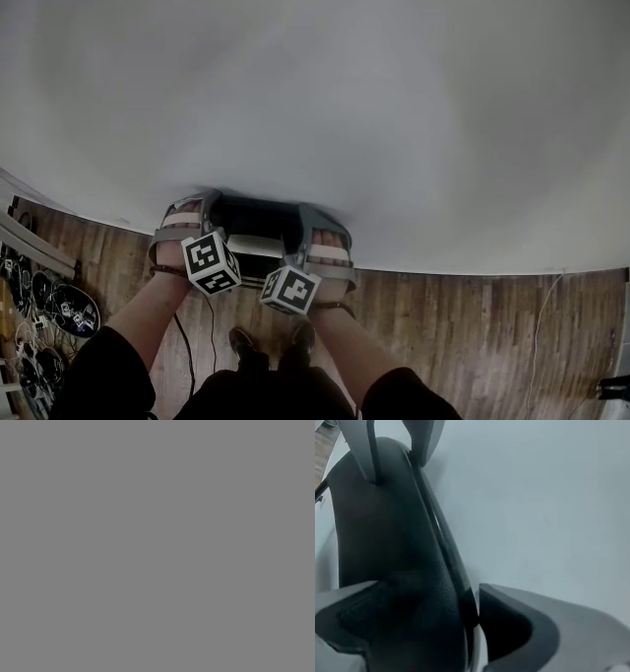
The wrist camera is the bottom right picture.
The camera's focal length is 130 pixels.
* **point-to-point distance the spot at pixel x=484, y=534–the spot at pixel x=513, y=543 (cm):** 3
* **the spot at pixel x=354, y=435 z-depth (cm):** 5
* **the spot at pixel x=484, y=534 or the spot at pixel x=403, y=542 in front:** spot at pixel x=403, y=542
